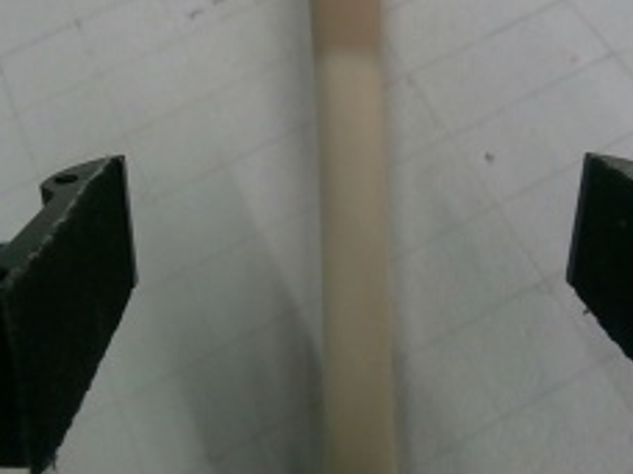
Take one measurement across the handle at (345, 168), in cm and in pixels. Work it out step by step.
Physical size ~ 1.6 cm
Edge pixels: (321, 170), (388, 167)
Size in pixels = sqrt((388 - 321)**2 + (170 - 167)**2) = 67 px
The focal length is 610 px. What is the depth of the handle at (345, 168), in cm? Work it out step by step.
Depth = focal length * physical size / size in pixels = 610 * 1.6 / 67 = 14.6 cm
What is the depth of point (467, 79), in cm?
15.1
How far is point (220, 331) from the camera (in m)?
0.134
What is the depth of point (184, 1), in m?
0.167
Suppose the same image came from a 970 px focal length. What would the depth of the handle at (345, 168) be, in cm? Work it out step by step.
Depth = focal length * physical size / size in pixels = 970 * 1.6 / 67 = 23.2 cm
